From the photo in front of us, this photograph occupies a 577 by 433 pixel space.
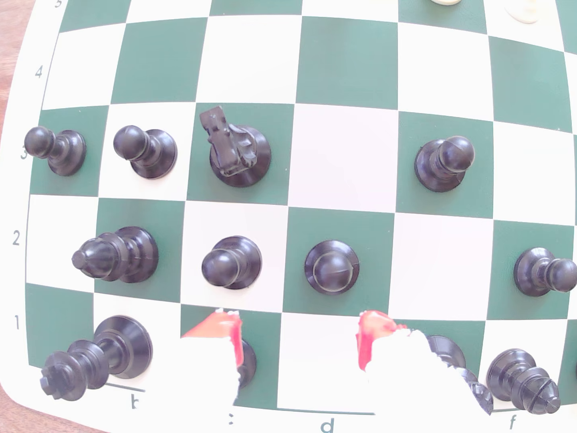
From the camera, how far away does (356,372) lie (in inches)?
6.78

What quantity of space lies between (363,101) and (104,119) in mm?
98

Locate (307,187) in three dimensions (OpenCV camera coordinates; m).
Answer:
(0.007, -0.010, 0.171)

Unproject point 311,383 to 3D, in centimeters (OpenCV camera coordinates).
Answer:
(0.8, 6.1, 17.4)

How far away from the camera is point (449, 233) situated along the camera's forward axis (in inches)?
6.62

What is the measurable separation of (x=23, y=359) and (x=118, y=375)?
0.189 ft

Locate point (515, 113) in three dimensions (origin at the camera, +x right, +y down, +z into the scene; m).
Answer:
(0.085, -0.039, 0.165)

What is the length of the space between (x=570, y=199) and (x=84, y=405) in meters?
0.218

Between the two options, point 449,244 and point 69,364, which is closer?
point 69,364

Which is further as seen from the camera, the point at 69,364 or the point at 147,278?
the point at 147,278

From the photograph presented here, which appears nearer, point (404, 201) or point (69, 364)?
point (69, 364)

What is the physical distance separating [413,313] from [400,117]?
0.230 feet

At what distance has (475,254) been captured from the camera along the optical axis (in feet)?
0.550

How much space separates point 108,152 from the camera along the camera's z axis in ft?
0.579

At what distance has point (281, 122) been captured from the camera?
6.75 inches

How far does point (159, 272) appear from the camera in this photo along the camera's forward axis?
0.578 ft

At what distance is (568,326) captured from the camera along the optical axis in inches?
6.51

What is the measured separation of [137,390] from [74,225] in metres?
0.070

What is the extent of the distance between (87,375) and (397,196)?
0.119 metres

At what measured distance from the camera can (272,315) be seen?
173 mm

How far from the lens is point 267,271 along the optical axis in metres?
0.173
